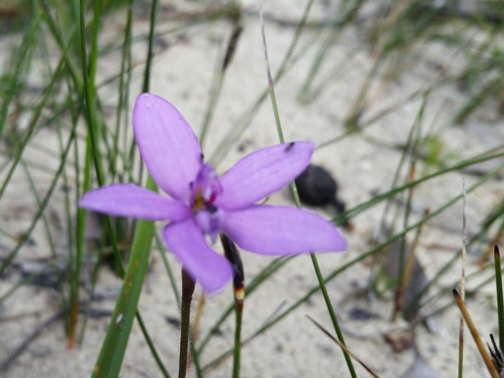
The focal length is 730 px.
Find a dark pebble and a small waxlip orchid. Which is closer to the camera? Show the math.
Dark pebble: pixel (318, 187), depth ≈ 18.3 cm
Small waxlip orchid: pixel (213, 196), depth ≈ 10.0 cm
Comparison: 10.0 < 18.3
Closer to the camera: small waxlip orchid
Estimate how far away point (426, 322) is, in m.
0.16
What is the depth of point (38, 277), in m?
0.15
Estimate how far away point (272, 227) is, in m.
0.10
